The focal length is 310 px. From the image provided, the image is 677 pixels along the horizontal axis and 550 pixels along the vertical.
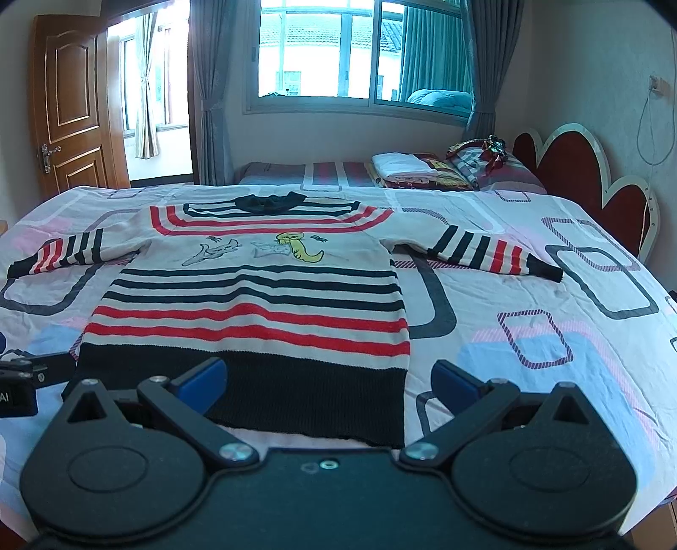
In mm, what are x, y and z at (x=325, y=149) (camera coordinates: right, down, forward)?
(-49, -968, 2050)

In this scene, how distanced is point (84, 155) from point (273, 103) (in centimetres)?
141.0

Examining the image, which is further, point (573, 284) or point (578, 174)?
point (578, 174)

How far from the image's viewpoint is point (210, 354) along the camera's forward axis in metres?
0.324

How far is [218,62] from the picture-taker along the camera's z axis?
1523 millimetres

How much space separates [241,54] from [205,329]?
208.2cm

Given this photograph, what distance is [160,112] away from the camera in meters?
3.049

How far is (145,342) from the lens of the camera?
0.328 metres

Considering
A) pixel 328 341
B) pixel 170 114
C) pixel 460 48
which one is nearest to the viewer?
pixel 328 341

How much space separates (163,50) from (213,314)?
4.085 m

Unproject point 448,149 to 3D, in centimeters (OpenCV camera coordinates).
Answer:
(87.1, -104.9, 208.9)

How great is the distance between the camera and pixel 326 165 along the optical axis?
2.017m

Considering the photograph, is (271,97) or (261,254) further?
(271,97)

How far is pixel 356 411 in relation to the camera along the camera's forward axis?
28.2 cm

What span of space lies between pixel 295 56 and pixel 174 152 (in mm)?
2280

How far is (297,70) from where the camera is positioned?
184.1 centimetres

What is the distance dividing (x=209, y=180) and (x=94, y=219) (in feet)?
4.869

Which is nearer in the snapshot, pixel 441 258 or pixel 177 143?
pixel 441 258

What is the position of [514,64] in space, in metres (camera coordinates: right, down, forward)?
(1.365, -1.690, 1.616)

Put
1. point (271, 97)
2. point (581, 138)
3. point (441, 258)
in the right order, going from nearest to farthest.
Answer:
point (441, 258)
point (581, 138)
point (271, 97)

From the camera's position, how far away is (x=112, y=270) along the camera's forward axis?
0.450 metres

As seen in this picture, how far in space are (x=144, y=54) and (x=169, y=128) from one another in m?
1.094

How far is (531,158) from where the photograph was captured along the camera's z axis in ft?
5.863
